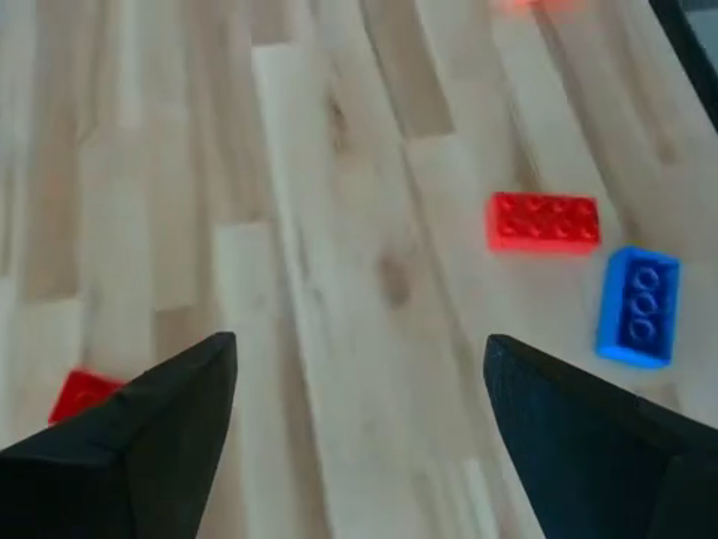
Is the 0.02 metres opening of the gripper wide enough for the red block seen at column 540, row 223? -> No
In camera terms, the target is the blue block seen at column 640, row 292: what left/right, up/down and forward/back move should the red block seen at column 540, row 223 make to get there? In m, please. -> Right: 0.055 metres, down: 0.041 metres and back: 0.010 metres
